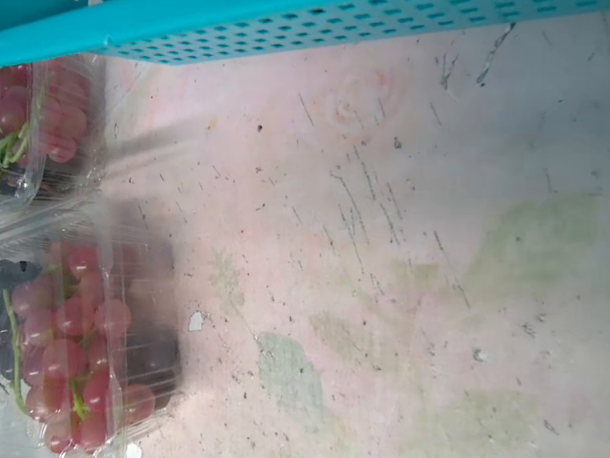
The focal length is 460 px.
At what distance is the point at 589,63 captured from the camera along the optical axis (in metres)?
0.182

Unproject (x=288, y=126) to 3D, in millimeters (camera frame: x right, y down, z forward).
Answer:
(-10, -48, 237)

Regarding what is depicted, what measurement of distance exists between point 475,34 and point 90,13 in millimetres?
149

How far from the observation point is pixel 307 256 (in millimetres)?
227

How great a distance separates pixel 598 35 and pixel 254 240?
15.9 centimetres

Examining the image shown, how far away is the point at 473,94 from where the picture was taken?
199 mm

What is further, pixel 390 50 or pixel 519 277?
pixel 390 50

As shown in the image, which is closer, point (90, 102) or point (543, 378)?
point (543, 378)

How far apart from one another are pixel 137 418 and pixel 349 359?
0.360 ft

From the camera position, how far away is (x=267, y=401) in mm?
231

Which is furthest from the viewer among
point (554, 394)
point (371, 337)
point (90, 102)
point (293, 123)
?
point (90, 102)

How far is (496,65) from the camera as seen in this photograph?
0.196m

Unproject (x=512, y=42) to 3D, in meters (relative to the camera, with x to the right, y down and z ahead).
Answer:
(0.078, -0.067, 0.194)

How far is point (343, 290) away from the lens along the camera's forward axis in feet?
0.711

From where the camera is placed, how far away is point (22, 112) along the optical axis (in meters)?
0.257

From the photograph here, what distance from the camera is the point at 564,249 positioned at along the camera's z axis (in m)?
0.181

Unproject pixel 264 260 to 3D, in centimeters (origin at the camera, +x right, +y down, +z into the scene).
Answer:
(-2.2, 1.6, 23.8)

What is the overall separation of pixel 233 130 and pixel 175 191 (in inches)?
2.00

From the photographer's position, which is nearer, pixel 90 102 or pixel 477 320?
pixel 477 320

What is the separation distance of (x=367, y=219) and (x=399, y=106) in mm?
48

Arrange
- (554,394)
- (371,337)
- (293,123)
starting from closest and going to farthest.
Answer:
(554,394) < (371,337) < (293,123)

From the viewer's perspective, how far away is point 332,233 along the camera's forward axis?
0.222m

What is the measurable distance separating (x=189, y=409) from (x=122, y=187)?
13.9 cm
